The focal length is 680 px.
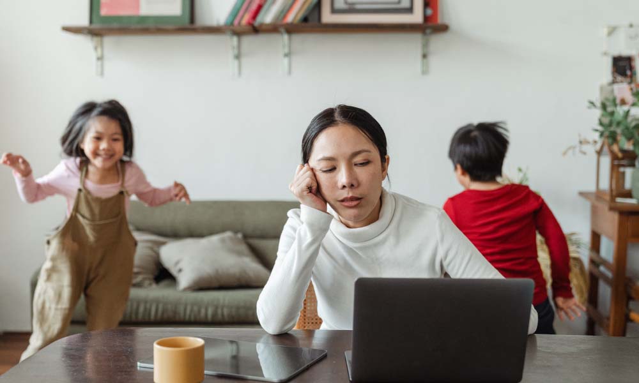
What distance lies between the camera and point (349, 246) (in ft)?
4.88

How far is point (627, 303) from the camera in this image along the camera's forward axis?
10.3 ft

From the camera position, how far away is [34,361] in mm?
1167

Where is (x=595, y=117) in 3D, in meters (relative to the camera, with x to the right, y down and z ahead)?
(1.43, -0.38, 3.52)

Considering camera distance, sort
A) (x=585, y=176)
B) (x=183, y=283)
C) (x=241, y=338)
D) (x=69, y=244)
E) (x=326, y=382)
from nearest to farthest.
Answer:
(x=326, y=382), (x=241, y=338), (x=69, y=244), (x=183, y=283), (x=585, y=176)

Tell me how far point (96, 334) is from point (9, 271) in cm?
264

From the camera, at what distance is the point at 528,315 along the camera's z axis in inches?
38.8

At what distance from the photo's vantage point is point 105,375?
1.10m

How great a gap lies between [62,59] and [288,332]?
2.76 metres

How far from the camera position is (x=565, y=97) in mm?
3518

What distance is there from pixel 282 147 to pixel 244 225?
49 centimetres

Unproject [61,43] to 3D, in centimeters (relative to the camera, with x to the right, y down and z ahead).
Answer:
(-136, -78, 359)

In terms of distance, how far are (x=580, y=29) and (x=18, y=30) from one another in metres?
2.92

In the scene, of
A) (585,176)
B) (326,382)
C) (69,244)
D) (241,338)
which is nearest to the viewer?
(326,382)

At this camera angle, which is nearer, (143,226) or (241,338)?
(241,338)

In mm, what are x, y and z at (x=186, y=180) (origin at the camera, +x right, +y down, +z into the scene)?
(-717, -57, 3672)

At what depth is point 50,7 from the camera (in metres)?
3.57

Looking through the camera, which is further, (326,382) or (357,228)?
(357,228)

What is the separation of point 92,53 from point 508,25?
2.18 metres

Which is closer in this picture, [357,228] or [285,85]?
[357,228]

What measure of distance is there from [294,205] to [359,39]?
932 millimetres

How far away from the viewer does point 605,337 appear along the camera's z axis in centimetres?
136

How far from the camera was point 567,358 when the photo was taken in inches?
47.4
